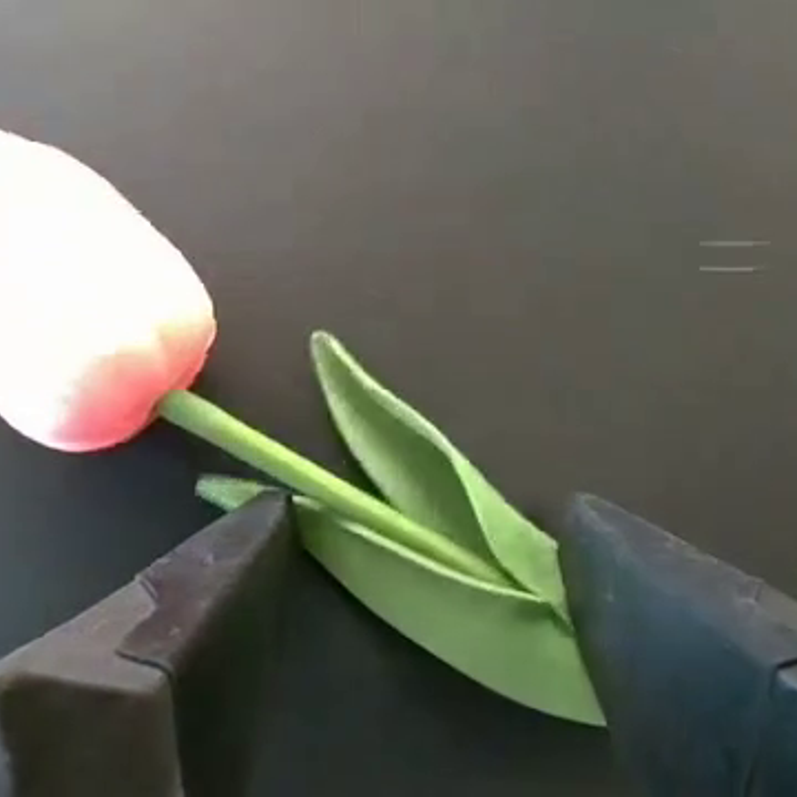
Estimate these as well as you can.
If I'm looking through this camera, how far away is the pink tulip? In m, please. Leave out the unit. 0.084
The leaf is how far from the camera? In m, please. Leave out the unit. 0.102
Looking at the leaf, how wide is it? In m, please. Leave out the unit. 0.011
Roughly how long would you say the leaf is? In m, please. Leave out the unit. 0.049
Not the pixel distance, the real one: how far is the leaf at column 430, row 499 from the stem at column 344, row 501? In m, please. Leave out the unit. 0.013
